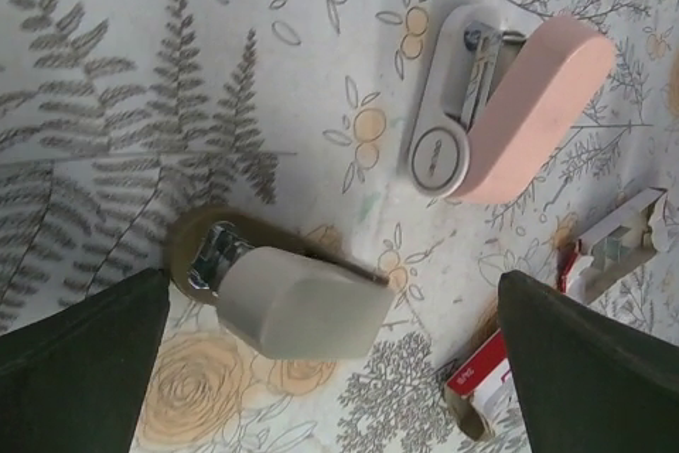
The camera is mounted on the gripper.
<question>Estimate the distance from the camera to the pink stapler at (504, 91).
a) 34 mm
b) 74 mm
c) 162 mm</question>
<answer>c</answer>
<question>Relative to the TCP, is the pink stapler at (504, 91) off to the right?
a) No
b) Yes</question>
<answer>b</answer>
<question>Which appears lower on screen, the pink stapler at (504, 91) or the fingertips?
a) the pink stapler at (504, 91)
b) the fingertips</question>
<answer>b</answer>
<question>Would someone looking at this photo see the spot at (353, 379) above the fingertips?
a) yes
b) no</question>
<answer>b</answer>
